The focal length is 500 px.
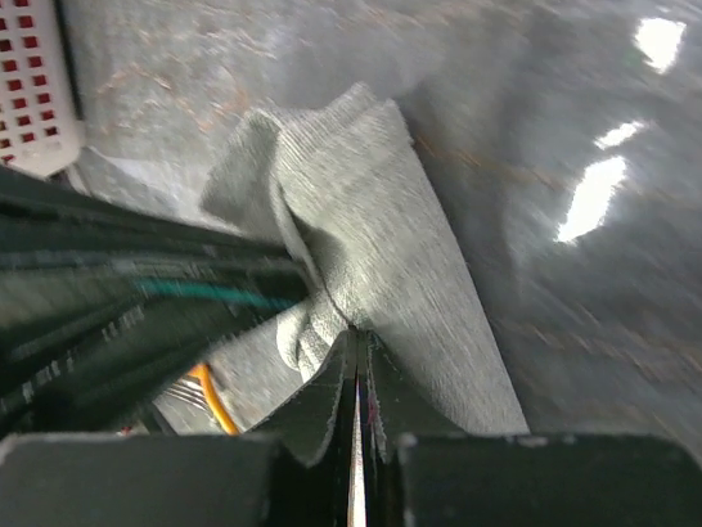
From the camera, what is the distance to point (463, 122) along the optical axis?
0.366ft

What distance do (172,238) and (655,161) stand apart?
0.100 m

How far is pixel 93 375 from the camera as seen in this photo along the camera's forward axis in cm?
11.9

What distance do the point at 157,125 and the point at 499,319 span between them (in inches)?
7.60

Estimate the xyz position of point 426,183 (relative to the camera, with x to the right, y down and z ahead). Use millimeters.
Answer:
(18, -19, 121)

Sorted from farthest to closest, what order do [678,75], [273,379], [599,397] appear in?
1. [273,379]
2. [599,397]
3. [678,75]

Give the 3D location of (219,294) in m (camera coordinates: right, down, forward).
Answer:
(-0.031, 0.008, 0.121)

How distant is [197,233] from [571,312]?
88 mm

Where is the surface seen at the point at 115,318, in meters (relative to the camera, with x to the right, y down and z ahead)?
(-0.053, 0.012, 0.113)

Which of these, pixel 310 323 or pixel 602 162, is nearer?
pixel 602 162

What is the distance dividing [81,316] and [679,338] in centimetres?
12.0

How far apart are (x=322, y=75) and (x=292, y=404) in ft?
0.306

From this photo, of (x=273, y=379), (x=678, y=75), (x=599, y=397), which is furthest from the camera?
(x=273, y=379)

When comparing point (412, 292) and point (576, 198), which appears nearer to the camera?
point (576, 198)

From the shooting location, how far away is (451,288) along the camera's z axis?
122 mm

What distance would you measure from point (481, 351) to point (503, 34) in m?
0.071

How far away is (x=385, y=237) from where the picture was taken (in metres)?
0.125

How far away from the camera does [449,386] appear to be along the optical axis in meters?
0.126

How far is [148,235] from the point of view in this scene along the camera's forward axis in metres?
0.115

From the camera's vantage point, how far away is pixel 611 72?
0.085 meters

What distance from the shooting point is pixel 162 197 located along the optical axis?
0.266m

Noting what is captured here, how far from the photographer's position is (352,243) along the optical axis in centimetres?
13.0

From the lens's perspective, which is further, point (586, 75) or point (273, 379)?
point (273, 379)
